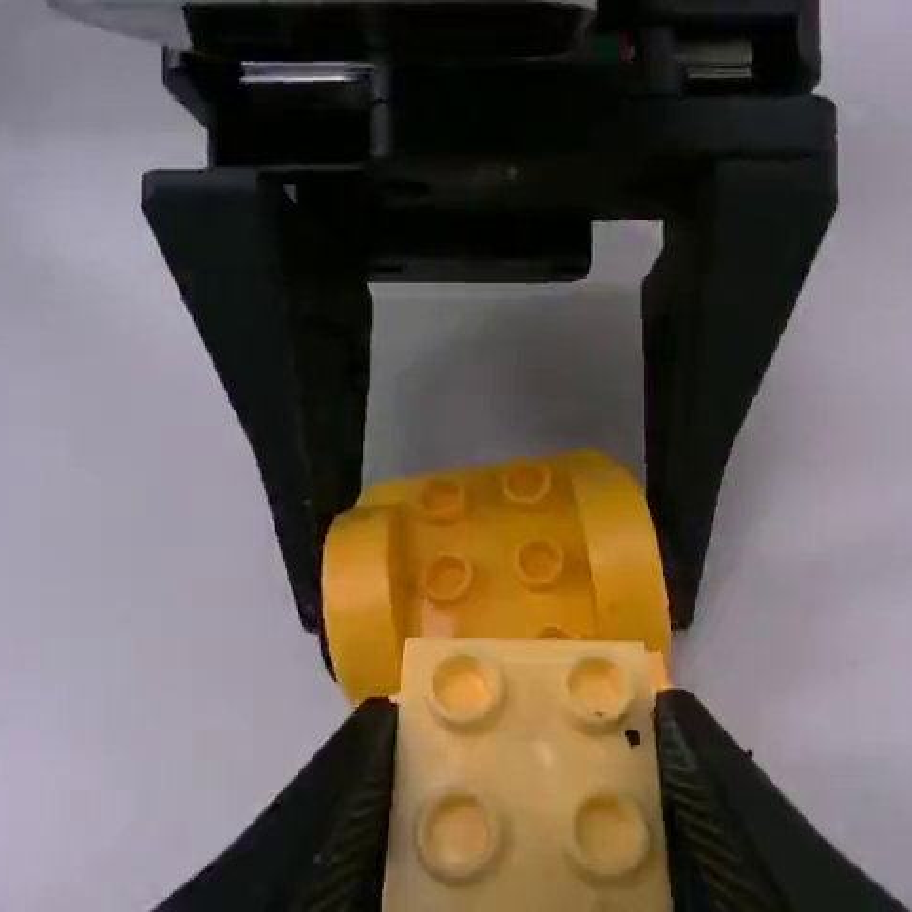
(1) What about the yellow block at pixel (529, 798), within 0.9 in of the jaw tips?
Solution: Yep.
